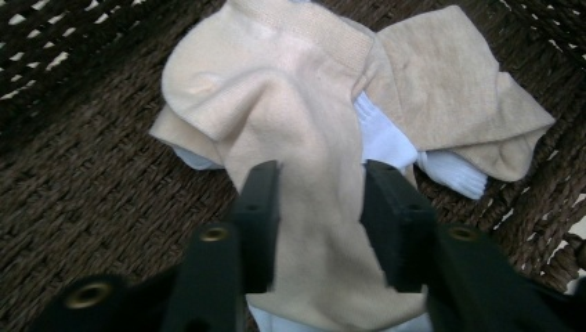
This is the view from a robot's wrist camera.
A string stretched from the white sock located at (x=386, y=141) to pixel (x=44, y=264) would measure 0.196 metres.
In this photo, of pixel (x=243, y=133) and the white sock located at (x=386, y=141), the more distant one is the white sock located at (x=386, y=141).
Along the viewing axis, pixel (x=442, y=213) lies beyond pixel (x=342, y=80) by 0.051 metres.
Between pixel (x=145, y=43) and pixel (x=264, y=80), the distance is 0.112 metres.
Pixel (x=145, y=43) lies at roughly 0.183 metres from the camera.
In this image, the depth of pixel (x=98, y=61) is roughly 0.179 metres.
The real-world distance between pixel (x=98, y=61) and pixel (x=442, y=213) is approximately 0.229 metres.
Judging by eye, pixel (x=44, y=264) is 0.158 metres from the camera.
